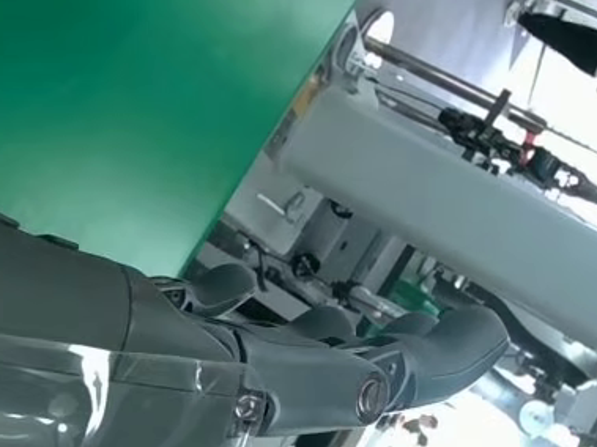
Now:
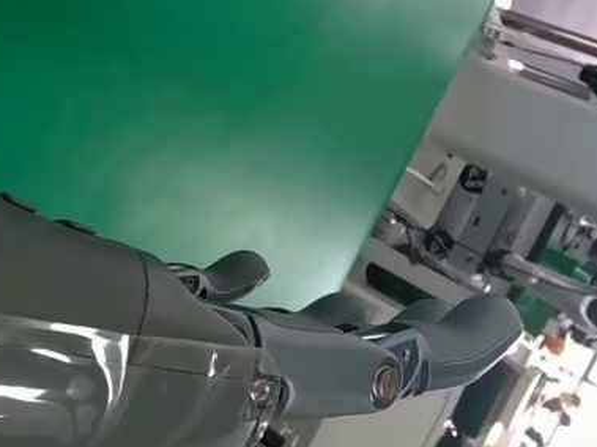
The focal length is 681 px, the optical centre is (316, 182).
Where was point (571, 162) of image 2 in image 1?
[417, 204]
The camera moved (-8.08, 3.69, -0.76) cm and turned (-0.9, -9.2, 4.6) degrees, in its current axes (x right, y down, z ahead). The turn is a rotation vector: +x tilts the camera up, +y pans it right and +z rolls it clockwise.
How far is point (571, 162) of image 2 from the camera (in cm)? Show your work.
Match in image 1: (417, 204)
Lens distortion: small
Corrected for the turn = (417, 204) rotated by (0.9, 9.2, -4.6) degrees = (533, 181)
Disparity in x = 533 - 571 = -38 px
Pixels from centre = 533 - 316 = 217 px
Depth = (focal length · move right - pixels from centre · move ahead) / disparity = (681 · (-8.08) - 217 · (-0.76)) / (-38) = (-5502.48 - (-164.92)) / (-38) = -5337.56 / (-38) = 140.5 cm
